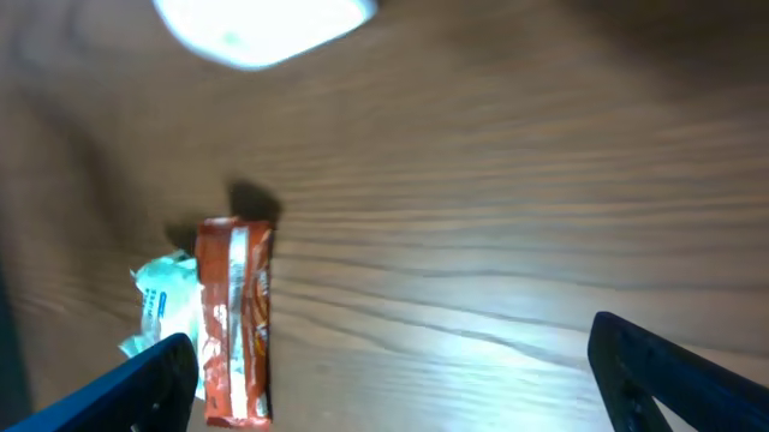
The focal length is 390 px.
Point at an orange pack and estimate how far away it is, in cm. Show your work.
Location: (233, 240)
Edge pixels: (201, 323), (268, 323)
Apparent span = 268 − 201 = 67 px
Physical span ≈ 4.4 cm
Depth = focal length × physical span / apparent span = 390 × 4.4 / 67 = 25.6 cm
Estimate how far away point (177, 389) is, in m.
0.088
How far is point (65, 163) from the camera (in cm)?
34.7
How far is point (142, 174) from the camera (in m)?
0.307
